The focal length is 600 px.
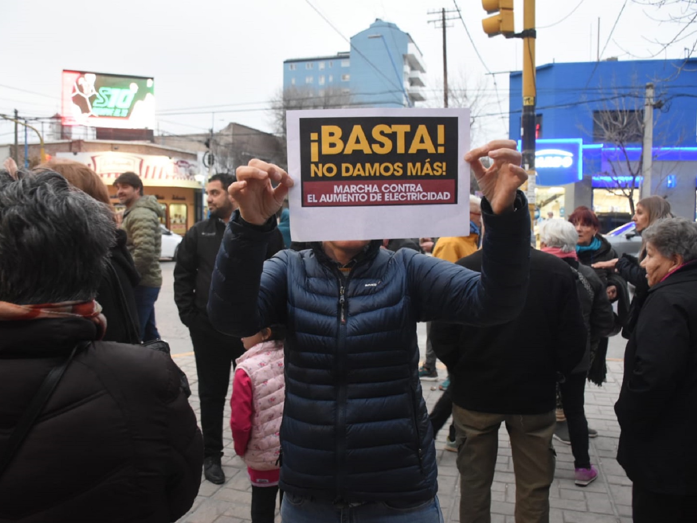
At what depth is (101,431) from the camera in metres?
1.33

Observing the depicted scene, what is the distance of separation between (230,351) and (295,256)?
2.41 metres

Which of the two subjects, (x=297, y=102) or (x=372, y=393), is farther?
(x=297, y=102)

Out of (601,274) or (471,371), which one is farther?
(601,274)

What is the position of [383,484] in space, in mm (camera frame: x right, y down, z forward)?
(120, 773, 2067)

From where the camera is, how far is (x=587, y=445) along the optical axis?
4.39 metres

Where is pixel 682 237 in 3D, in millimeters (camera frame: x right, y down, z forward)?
(1672, -119, 3007)

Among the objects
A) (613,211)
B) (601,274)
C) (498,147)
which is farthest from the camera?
(613,211)

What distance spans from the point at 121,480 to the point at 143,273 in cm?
394

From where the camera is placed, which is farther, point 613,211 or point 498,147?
point 613,211

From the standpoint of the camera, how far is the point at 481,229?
5.00 metres

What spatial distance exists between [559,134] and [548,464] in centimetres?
2834

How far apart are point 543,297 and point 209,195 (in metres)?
2.70

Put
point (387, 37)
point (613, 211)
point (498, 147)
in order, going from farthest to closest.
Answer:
point (387, 37) → point (613, 211) → point (498, 147)

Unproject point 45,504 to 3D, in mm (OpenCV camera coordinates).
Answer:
(-660, 529, 1288)

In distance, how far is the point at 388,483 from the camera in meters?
2.07

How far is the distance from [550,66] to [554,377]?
2931cm

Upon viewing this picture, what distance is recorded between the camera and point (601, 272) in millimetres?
5407

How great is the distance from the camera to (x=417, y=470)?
2.10 m

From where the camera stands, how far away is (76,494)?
132 centimetres

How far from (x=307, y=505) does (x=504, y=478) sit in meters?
2.79

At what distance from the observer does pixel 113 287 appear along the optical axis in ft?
8.80

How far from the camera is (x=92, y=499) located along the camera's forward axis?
133cm
